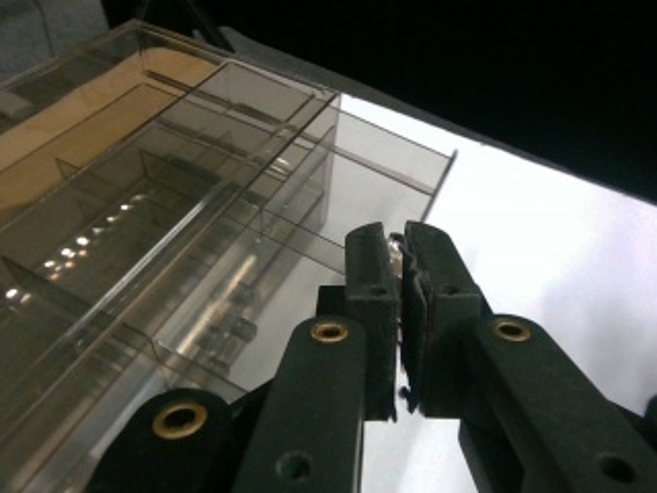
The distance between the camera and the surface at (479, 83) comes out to 121.1 centimetres.
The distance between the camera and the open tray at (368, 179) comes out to 25.6 centimetres.
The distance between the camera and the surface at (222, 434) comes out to 5.7 centimetres.
